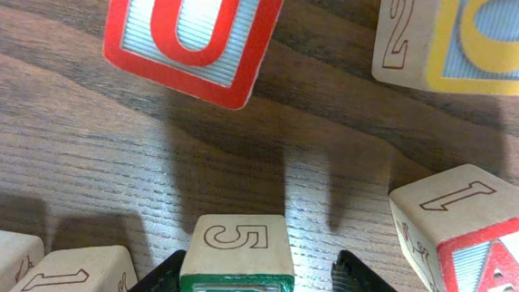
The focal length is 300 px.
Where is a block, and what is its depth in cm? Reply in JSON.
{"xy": [237, 266], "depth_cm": 7.7}
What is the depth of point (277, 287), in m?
0.074
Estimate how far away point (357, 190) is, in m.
0.101
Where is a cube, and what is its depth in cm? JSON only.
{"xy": [459, 45], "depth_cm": 5.7}
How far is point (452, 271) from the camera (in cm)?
7.5
